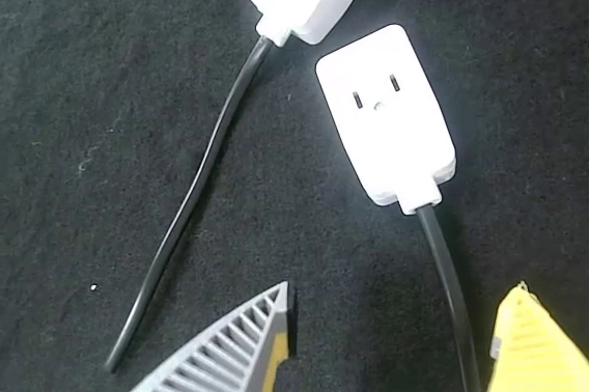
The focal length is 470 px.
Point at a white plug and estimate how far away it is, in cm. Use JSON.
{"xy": [384, 106], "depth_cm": 14.3}
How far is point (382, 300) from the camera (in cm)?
14.9
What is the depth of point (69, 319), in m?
0.182
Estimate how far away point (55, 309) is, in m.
0.185
